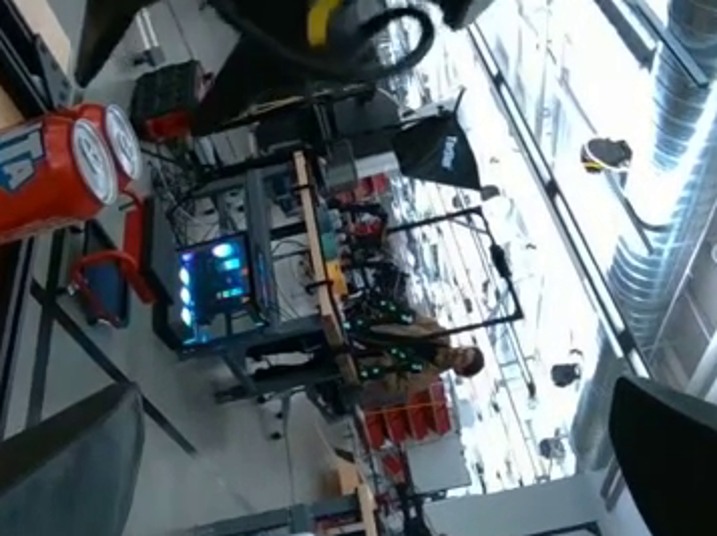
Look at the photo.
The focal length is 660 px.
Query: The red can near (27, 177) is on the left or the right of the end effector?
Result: Left.
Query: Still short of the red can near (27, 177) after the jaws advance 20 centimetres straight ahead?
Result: Yes.
